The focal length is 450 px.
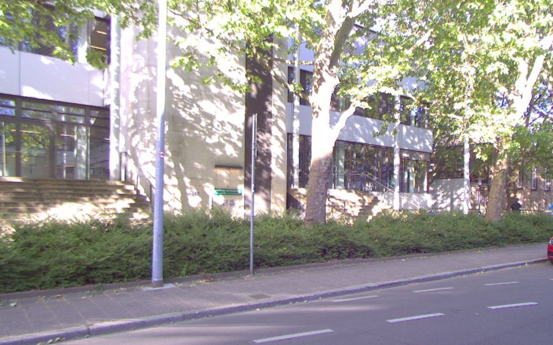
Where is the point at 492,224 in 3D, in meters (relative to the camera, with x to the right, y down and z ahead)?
(7.80, 1.78, 15.58)

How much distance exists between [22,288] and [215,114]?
11.7 metres

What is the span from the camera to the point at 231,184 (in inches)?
724

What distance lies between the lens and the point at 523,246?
611 inches

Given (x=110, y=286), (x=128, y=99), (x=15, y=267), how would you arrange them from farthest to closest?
(x=128, y=99) > (x=110, y=286) > (x=15, y=267)

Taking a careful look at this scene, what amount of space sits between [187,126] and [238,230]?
25.6 ft

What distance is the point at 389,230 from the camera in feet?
42.0

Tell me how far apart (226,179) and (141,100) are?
4.18 metres

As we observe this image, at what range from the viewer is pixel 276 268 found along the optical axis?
9742 millimetres

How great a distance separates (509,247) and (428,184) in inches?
1071

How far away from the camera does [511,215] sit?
19.9 meters

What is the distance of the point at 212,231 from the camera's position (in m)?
9.92

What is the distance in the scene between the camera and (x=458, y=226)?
48.5ft

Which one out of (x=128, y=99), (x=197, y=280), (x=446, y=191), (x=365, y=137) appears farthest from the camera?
(x=446, y=191)

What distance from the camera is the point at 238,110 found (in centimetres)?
1873

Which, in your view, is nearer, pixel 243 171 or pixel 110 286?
pixel 110 286

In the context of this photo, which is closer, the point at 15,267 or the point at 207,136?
the point at 15,267

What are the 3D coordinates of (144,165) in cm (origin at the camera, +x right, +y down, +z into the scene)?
(-480, -22, 1704)

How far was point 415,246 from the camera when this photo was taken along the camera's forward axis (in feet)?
42.8

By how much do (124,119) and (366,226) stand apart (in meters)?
10.2

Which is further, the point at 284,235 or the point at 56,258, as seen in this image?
the point at 284,235

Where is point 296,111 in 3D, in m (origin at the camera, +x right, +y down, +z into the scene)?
(0.97, -2.78, 21.70)

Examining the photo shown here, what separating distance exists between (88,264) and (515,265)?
34.8ft
